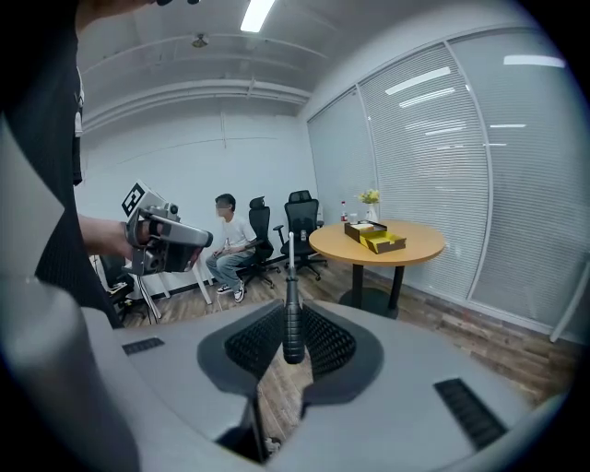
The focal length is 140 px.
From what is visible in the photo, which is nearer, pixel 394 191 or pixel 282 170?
pixel 394 191

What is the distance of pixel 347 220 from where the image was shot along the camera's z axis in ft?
4.324

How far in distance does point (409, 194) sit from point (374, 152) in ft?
1.968

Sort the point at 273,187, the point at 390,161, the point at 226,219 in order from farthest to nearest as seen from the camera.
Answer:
the point at 273,187 → the point at 226,219 → the point at 390,161

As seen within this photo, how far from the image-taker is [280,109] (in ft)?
6.811

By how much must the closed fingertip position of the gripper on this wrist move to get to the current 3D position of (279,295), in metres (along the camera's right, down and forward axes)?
(-0.183, 0.681, 1.443)

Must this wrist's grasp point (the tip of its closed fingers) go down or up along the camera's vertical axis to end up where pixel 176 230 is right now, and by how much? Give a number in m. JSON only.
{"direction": "up", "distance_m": 0.056}

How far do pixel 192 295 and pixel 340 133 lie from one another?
305.6 centimetres

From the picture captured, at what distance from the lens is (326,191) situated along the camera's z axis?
2.136m

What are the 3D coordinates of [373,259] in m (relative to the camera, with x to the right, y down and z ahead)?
(0.362, 0.123, 0.591)

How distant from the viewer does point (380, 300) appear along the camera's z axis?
3.837 ft

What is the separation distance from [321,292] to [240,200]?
5.495ft

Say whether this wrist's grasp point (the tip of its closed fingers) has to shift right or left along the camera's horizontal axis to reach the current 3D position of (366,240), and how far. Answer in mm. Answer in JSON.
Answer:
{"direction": "right", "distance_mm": 397}

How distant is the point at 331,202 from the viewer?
2.114 m

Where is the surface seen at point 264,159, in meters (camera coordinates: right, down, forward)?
(-0.509, -1.175, 2.051)

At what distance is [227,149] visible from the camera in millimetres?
1788

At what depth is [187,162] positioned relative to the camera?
155.3 centimetres

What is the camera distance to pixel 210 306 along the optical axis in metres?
1.400

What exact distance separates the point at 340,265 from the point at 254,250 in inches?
48.69

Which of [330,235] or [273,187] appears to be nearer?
[330,235]

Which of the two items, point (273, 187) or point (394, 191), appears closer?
point (394, 191)

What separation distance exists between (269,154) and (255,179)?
1.631 ft

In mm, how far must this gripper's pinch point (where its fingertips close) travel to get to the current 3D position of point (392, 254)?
687

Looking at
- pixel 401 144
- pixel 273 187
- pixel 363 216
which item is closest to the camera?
pixel 401 144

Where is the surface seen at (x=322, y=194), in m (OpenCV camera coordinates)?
(0.439, -0.655, 2.256)

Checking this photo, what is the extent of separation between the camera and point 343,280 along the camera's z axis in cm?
162.1

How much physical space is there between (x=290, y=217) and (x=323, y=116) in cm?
165.5
